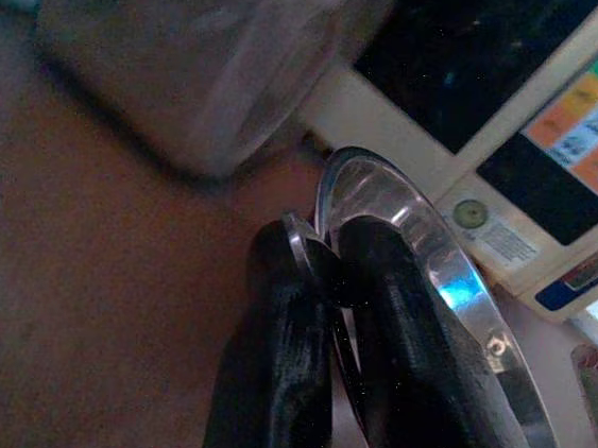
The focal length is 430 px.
The estimated distance from the surface at column 300, row 126 to the surface at column 451, row 14 is 9.6 centimeters.
Subtracting the depth of the surface at column 265, row 0 from that of the surface at column 300, row 126 gives 8.6 centimeters.
In this image, the depth of the surface at column 462, row 56 is roughly 21.9 centimeters.
The surface at column 169, row 288 has a depth from the camera of 15.3 centimeters.
The 3D distance between the surface at column 462, row 56 and the surface at column 265, row 0 comes to 12.5 centimeters.
Measured from the camera, the closer of the surface at column 65, row 17 and the surface at column 370, row 311 is the surface at column 370, row 311.
